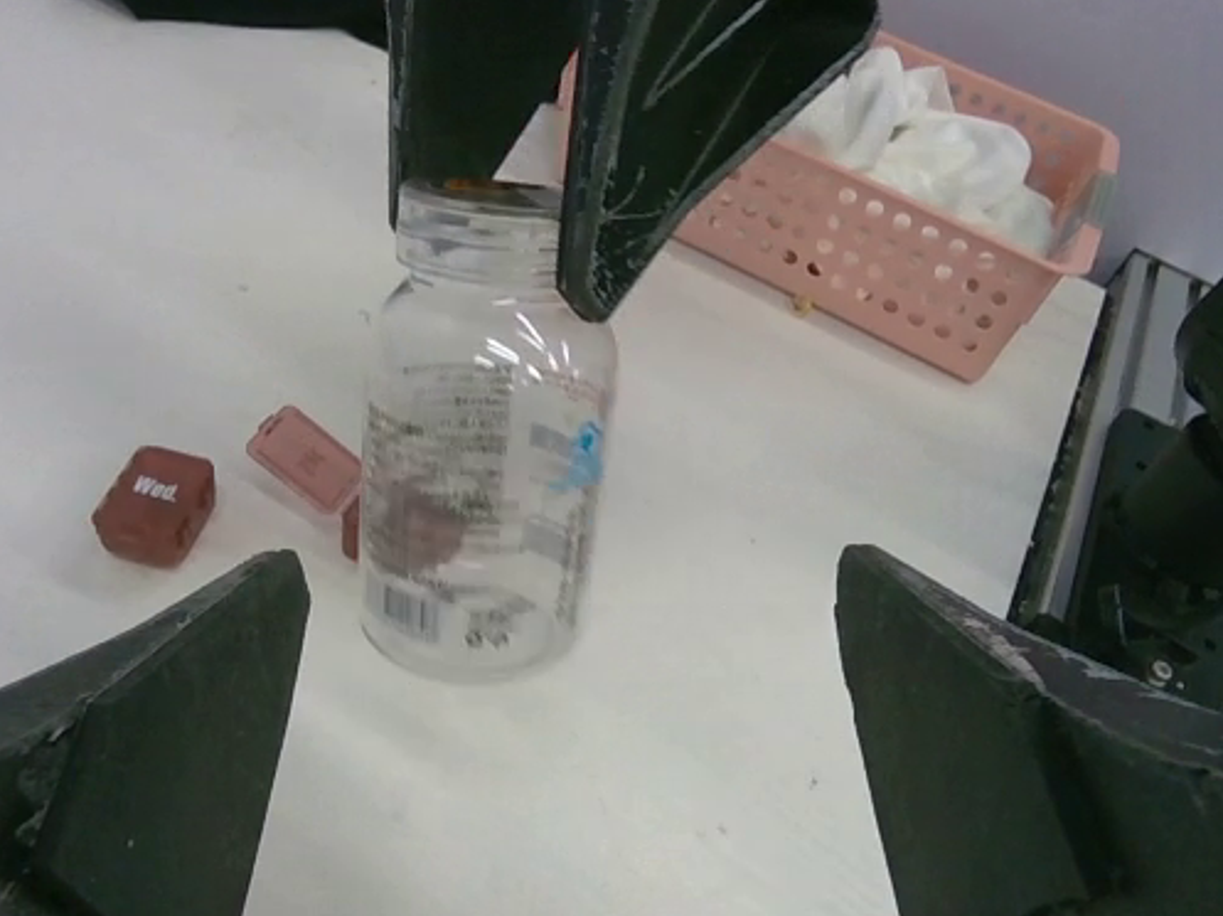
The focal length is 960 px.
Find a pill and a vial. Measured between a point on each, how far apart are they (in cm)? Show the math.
Pill: pixel (156, 508), depth: about 32.0 cm
Vial: pixel (488, 402), depth: about 16.8 cm
Gap across the image: about 13.0 cm
Depth gap = 32.0 - 16.8 = 15.2 cm
Distance = sqrt(gap across the image^2 + depth gap^2) = sqrt(13.0^2 + 15.2^2) = 20.0 cm
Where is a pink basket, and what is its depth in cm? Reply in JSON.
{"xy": [867, 254], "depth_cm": 49.2}
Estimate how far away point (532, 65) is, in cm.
20.4
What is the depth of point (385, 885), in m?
0.276
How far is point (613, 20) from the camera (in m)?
0.150
